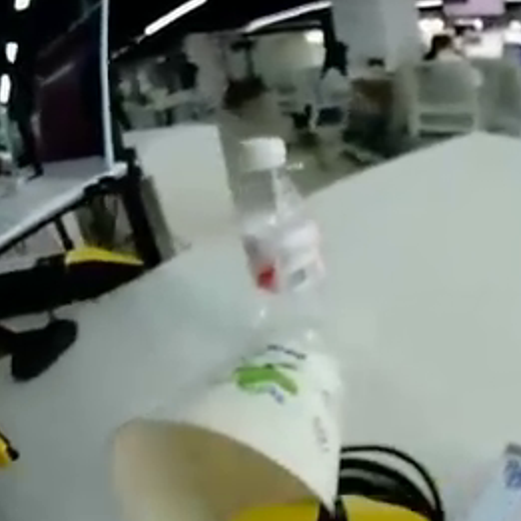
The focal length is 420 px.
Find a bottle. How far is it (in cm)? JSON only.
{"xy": [280, 228], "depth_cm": 30.2}
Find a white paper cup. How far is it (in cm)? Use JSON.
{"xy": [252, 442], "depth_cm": 10.1}
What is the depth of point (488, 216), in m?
0.54
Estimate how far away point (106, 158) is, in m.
0.48
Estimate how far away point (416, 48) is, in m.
4.76
